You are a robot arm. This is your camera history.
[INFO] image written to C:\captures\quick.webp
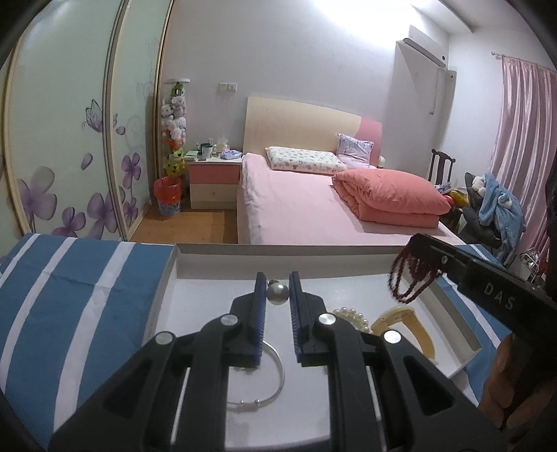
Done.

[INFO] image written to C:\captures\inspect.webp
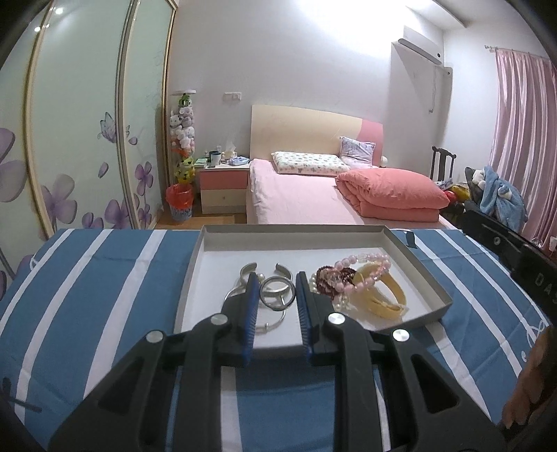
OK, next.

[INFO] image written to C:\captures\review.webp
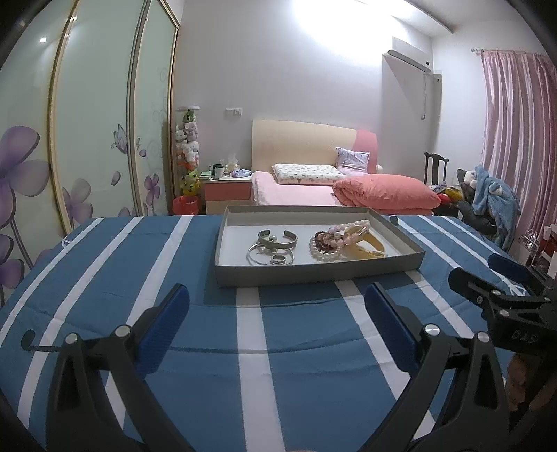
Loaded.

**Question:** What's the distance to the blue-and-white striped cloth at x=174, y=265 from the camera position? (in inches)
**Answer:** About 11.5 inches.

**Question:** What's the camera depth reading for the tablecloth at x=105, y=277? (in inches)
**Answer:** It's 9.3 inches away.

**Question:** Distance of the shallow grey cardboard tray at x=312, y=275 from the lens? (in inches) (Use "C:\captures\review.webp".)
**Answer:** Somewhere near 10.5 inches.

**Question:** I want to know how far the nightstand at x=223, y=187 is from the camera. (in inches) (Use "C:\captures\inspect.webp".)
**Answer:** 73.5 inches, roughly.

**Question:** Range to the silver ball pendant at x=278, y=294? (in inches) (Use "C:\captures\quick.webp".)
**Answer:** Looks like 4.5 inches.

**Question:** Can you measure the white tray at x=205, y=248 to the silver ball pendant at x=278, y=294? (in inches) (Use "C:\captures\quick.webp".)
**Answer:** approx 5.9 inches

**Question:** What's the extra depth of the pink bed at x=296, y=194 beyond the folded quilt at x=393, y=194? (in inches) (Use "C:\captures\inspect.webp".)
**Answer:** 11.1 inches more distance.

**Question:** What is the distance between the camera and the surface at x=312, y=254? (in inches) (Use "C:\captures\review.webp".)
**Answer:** Looks like 13.3 inches.

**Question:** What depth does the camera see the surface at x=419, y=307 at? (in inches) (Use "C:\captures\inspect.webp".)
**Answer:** It's roughly 9.3 inches from the lens.

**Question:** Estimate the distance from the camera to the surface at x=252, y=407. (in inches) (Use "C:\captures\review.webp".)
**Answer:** Roughly 4.9 inches.

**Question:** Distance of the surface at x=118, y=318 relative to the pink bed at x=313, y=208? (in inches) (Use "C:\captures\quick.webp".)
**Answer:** My estimate is 42.7 inches.

